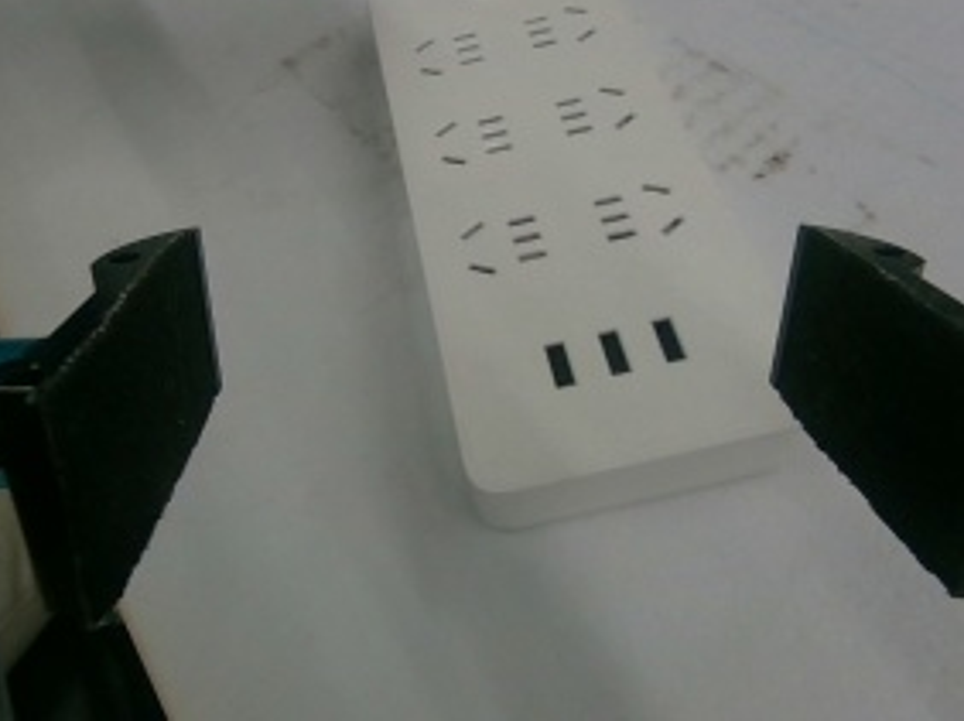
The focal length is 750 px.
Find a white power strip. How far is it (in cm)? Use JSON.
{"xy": [606, 302], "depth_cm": 19.5}
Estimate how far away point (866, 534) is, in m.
0.184
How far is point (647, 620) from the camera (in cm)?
18.1
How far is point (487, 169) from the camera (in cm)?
22.6
